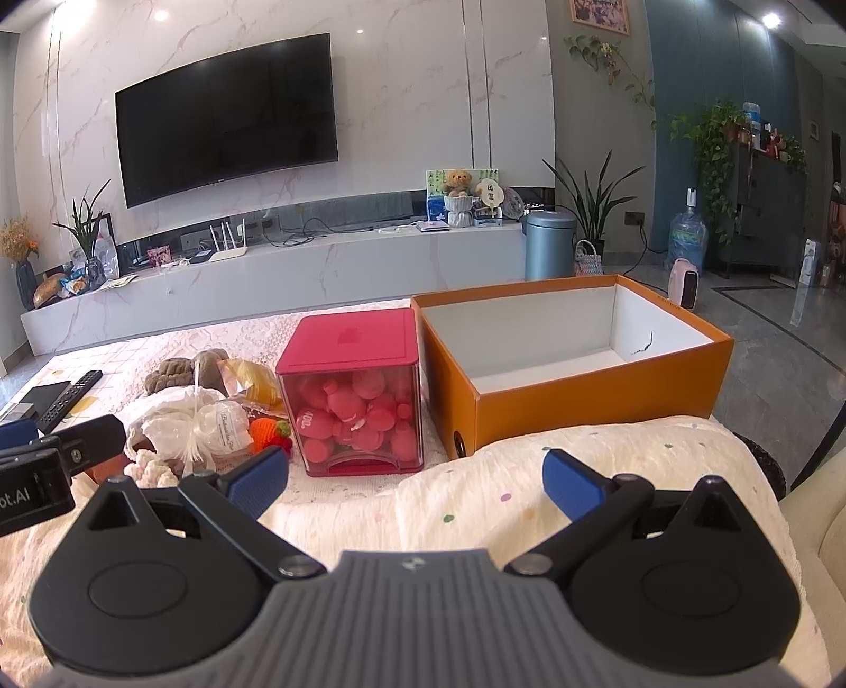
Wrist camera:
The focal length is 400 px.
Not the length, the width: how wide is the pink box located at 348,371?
Approx. 0.112 metres
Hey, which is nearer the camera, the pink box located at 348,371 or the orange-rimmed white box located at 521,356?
The pink box
